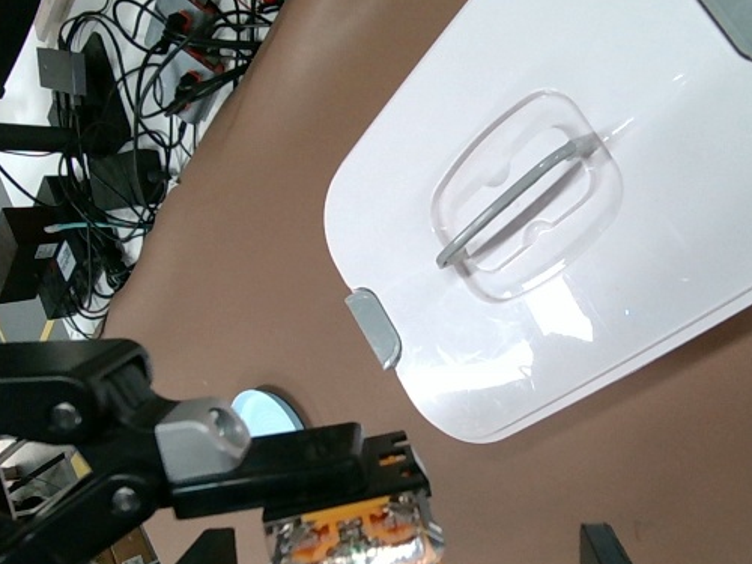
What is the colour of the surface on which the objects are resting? The objects are resting on a plain brown surface.
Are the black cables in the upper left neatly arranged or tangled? The black cables are tangled.
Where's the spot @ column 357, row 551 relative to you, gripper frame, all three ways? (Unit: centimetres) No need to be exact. 2 to the left; 2 down; 2 forward
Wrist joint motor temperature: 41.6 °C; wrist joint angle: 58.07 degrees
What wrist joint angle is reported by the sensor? The reported wrist joint angle is 58.07 degrees.
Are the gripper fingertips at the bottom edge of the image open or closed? They are open.
